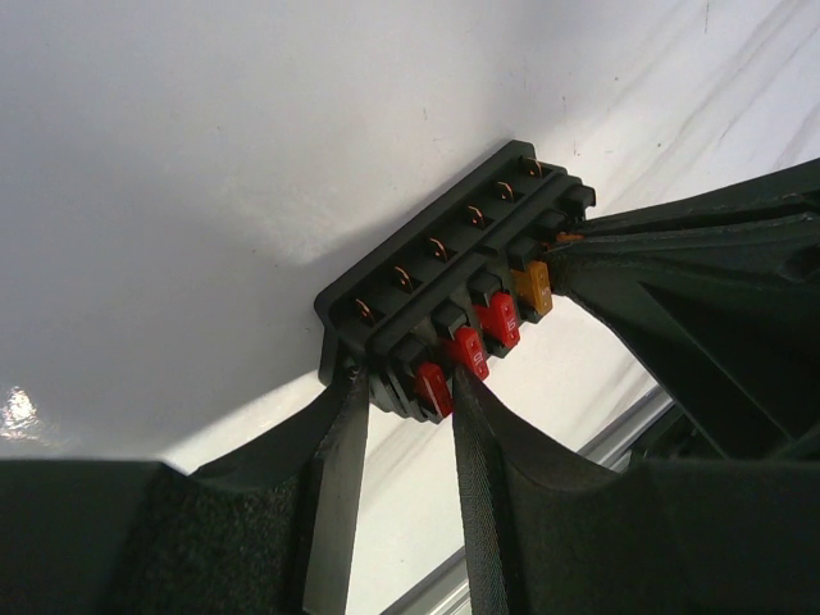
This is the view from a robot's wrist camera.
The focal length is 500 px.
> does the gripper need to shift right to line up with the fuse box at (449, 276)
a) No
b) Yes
b
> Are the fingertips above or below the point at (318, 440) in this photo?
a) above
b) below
a
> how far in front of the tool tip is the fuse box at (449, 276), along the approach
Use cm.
1.7 cm
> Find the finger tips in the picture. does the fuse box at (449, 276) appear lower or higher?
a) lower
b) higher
b
